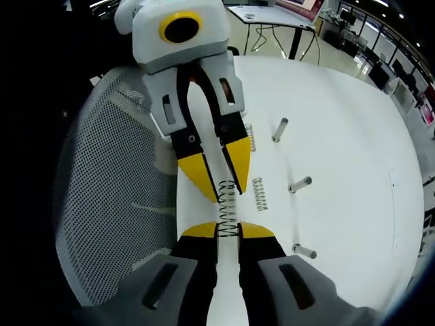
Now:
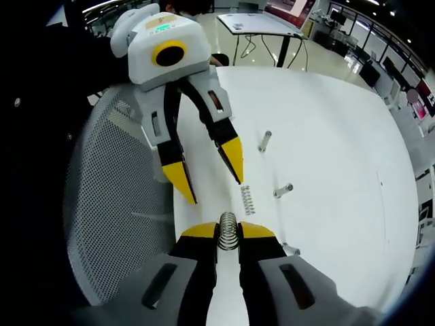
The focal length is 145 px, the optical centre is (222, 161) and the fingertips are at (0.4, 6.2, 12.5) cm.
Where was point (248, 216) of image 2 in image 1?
[260, 212]
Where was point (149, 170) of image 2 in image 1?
[151, 158]
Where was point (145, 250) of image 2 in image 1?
[144, 246]
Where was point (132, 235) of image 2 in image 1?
[131, 228]
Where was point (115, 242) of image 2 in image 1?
[111, 235]
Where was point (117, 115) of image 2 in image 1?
[120, 97]
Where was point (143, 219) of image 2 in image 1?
[144, 211]
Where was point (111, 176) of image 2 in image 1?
[109, 163]
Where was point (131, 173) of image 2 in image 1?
[132, 160]
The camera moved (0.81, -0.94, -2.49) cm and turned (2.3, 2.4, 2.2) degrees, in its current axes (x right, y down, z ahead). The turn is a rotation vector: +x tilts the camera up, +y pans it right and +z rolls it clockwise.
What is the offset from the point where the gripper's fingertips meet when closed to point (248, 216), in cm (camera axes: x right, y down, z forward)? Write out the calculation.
Match in image 1: (260, 212)
Lens distortion: small
Without the rotation = (260, 212) rotated by (-2.3, -2.4, -2.2) degrees = (256, 217)
Shift in x = 256 - 248 = 8 px, too small to triangulate
Depth by eye: about 23.5 cm
Right of the camera: about 4.5 cm
Down from the camera: about 9.5 cm
Offset = (right, down, depth) - fingertips = (4.5, 9.5, 23.5) - (0.4, 6.2, 12.5) = (4.1, 3.3, 11.0) cm
Between the fingers? no
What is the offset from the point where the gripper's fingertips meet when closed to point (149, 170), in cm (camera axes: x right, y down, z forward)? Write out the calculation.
Match in image 1: (151, 158)
Lens distortion: small
Without the rotation = (151, 158) rotated by (-2.3, -2.4, -2.2) degrees = (143, 167)
Shift in x = 143 - 149 = -6 px, too small to triangulate
Depth by eye: about 24.8 cm
Right of the camera: about -13.9 cm
Down from the camera: about 1.7 cm
Offset = (right, down, depth) - fingertips = (-13.9, 1.7, 24.8) - (0.4, 6.2, 12.5) = (-14.3, -4.5, 12.3) cm
Between the fingers? no
